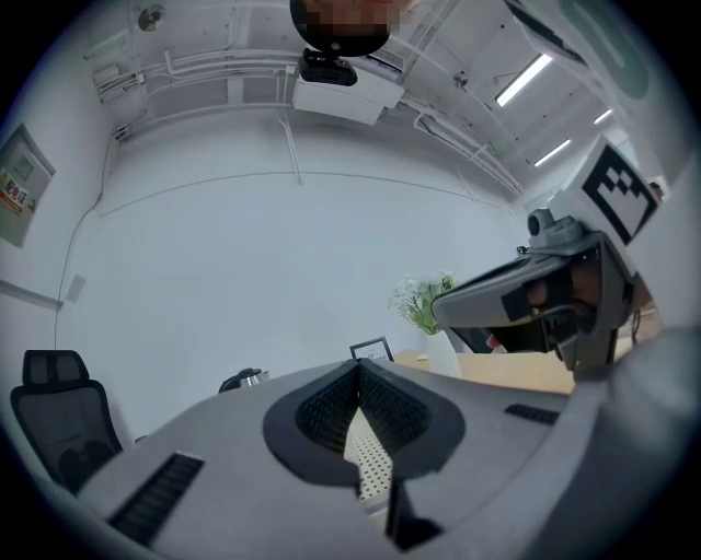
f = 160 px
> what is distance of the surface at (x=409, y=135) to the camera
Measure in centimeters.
~172cm
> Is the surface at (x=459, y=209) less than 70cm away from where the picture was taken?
no
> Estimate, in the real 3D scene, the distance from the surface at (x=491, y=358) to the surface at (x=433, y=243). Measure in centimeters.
~105cm
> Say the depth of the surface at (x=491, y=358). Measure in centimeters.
~41cm
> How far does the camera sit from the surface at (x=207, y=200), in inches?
~28in
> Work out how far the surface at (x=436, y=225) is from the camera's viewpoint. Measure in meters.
~1.36m
